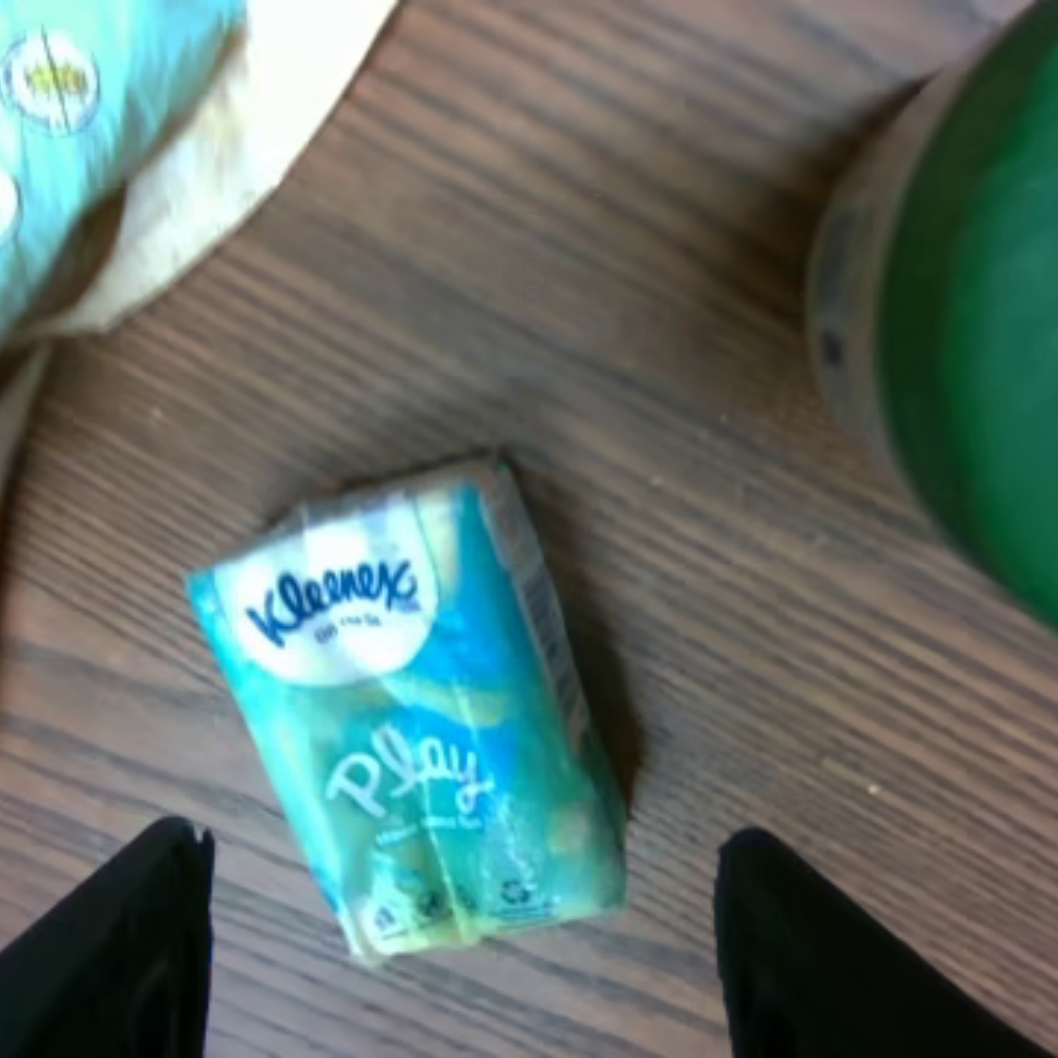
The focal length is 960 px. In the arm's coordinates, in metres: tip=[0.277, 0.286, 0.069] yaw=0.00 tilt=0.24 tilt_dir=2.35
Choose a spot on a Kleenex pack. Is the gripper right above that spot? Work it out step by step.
Kleenex pack: at (383, 618)
Going straight down, the gripper lands at: (550, 664)
Error right in the image: about -0.025 m
Error up in the image: about 0.007 m
Image right, in the arm's axes = (cos(yaw), sin(yaw)) = (cos(0.00), sin(0.00)) = (1.000, 0.000)
Image up, in the arm's axes = (-sin(yaw), cos(yaw)) = (0.000, 1.000)
Move = error right * image right + error up * image up = -0.025 * (1.000, 0.000) + 0.007 * (0.000, 1.000) = (-0.025, 0.007) m
Goal = tip + move = (0.277, 0.286) + (-0.025, 0.007) = (0.252, 0.293) m
Distance to move = sqrt((-0.025)^2 + 0.007^2) = 0.026 m
Lined up (within 0.02 m)? 0.026 >= 0.02, so no
